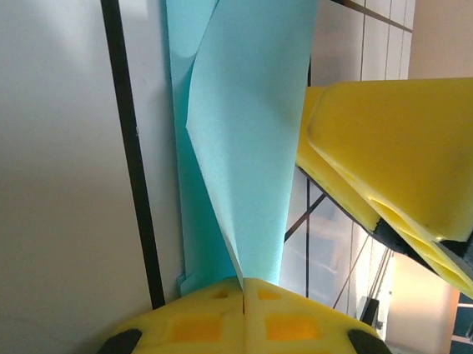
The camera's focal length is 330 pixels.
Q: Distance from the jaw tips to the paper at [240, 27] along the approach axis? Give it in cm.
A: Along the tool axis, the paper at [240, 27] sits beyond the tool tip by 2.0 cm.
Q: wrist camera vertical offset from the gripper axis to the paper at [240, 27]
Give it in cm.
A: Relative to where the jaws point in the wrist view, the paper at [240, 27] is 6.9 cm up.
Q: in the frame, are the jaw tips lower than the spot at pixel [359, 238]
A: Yes.
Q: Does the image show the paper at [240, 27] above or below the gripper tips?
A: In the image, the paper at [240, 27] is above the gripper tips.
